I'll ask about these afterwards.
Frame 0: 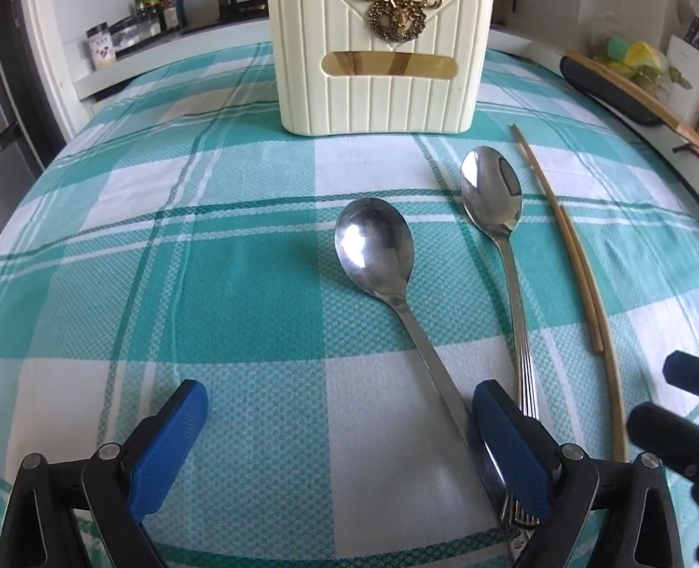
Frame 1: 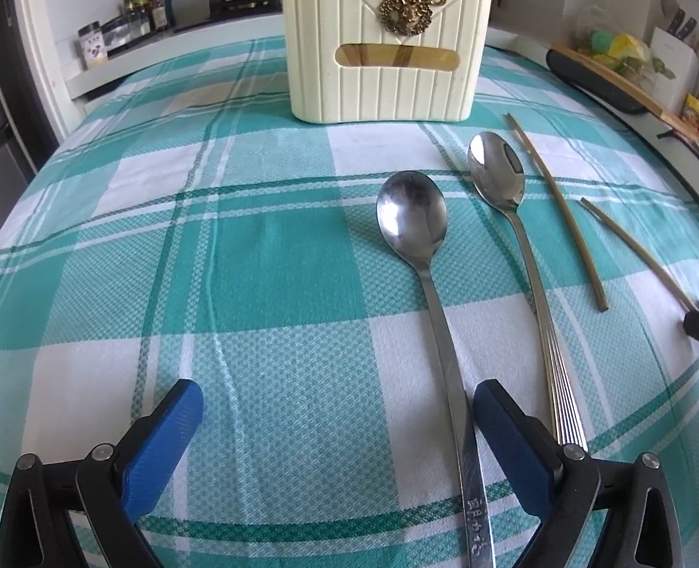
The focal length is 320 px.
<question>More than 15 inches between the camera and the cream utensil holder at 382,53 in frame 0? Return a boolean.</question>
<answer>false</answer>
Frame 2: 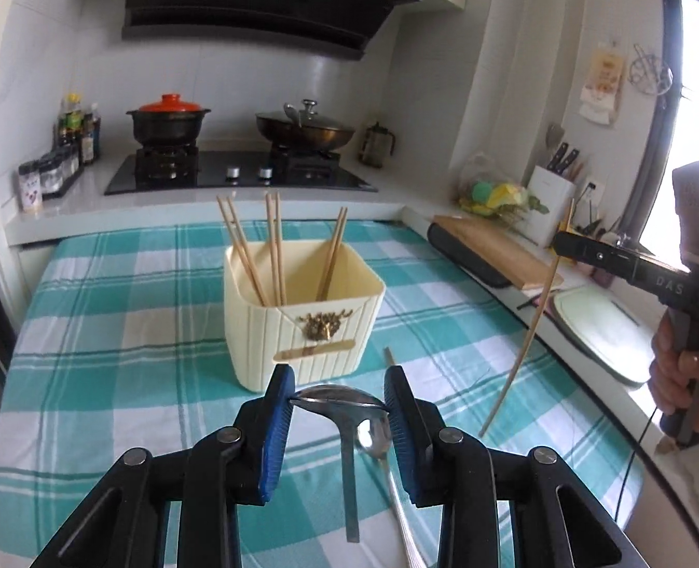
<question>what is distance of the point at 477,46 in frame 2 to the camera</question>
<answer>The picture puts the point at 477,46 in frame 2 at a depth of 31 inches.</answer>
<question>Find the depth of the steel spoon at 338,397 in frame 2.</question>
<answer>The picture puts the steel spoon at 338,397 in frame 2 at a depth of 4 inches.</answer>
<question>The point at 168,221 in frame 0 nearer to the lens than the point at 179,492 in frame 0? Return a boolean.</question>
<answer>false</answer>
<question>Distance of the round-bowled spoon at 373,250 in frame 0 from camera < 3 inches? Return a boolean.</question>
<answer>false</answer>
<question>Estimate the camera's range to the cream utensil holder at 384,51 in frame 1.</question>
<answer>The estimated depth of the cream utensil holder at 384,51 in frame 1 from the camera is 7 inches.</answer>
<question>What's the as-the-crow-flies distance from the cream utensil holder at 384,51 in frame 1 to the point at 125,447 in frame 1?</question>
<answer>Measured point to point, the cream utensil holder at 384,51 in frame 1 and the point at 125,447 in frame 1 are 10 inches apart.</answer>
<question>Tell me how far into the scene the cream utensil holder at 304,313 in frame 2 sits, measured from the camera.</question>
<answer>Measured from the camera, the cream utensil holder at 304,313 in frame 2 is 12 inches away.</answer>
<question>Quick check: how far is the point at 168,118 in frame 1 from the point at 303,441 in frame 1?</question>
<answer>Between the point at 168,118 in frame 1 and the point at 303,441 in frame 1, the distance is 13 inches.</answer>
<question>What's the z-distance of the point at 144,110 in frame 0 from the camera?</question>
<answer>Along the camera's viewing axis, the point at 144,110 in frame 0 is 12 inches out.</answer>
